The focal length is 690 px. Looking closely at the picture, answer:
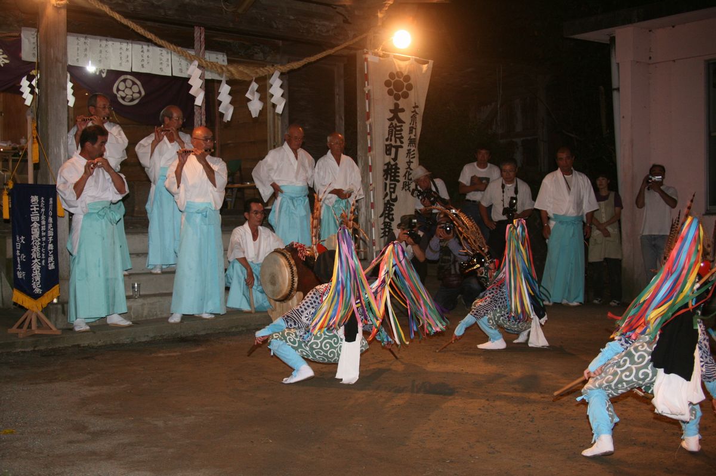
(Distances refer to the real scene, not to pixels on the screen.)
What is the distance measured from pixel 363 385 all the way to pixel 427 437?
1.31 m

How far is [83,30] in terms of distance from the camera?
1086 cm

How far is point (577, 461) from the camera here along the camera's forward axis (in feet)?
12.9

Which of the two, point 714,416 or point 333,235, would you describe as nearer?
point 714,416

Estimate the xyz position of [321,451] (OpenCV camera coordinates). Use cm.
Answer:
(-21, 126, 409)

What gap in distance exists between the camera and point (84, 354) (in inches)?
267

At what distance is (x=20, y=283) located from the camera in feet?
23.2

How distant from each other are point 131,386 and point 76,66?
7.34 metres

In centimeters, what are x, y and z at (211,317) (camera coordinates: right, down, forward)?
(-171, 93, 810)

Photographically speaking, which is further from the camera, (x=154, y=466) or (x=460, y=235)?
(x=460, y=235)

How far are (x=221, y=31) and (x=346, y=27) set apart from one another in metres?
1.77

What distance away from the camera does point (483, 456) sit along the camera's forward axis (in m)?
4.02

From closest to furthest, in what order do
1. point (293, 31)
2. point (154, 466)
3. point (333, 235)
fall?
point (154, 466) → point (333, 235) → point (293, 31)

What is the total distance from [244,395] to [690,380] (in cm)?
312

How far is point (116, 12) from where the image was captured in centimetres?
812

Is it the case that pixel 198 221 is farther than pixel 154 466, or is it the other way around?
pixel 198 221

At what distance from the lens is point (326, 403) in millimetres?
5062

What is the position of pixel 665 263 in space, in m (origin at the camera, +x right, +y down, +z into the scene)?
(1.77, 0.15, 4.00)

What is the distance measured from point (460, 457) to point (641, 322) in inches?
50.8

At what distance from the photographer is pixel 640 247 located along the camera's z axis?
9.91 metres

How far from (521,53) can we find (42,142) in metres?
10.4

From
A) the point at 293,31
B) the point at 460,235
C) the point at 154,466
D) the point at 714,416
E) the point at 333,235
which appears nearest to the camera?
the point at 154,466

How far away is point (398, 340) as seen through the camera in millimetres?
5715
